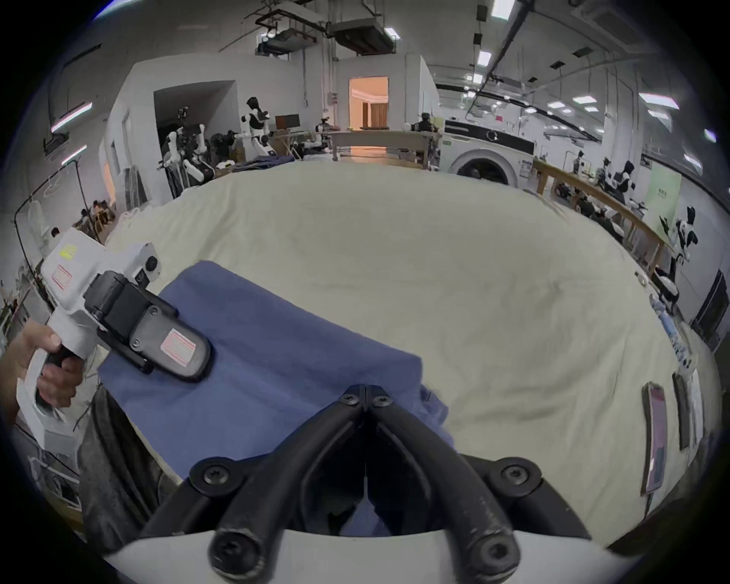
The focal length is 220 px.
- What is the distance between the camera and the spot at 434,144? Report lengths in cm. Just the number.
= 116.7
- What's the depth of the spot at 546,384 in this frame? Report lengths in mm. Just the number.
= 138
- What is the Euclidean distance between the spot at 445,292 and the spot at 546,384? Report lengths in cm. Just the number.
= 14.3
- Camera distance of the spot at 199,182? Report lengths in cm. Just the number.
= 200.5
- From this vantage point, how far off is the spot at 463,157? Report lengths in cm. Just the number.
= 105.6
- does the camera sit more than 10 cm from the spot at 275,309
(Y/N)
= Y.
